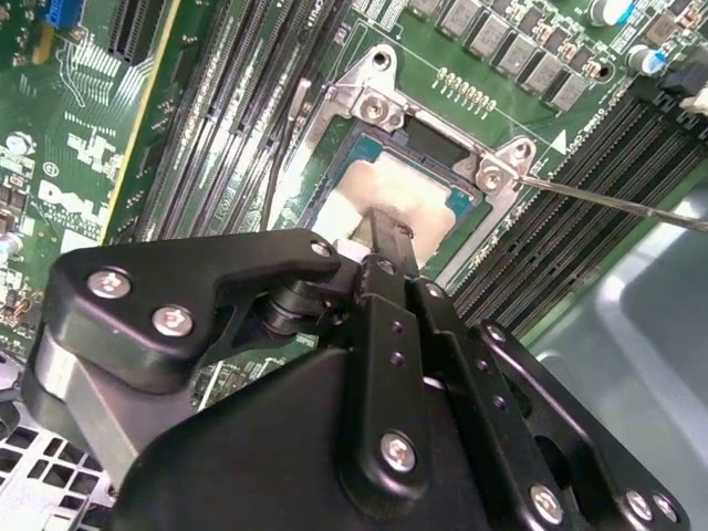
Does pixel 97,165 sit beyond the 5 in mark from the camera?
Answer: yes
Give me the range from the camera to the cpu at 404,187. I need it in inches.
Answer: 5.9
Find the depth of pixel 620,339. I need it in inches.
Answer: 6.3
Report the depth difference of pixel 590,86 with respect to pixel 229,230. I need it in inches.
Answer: -1.0
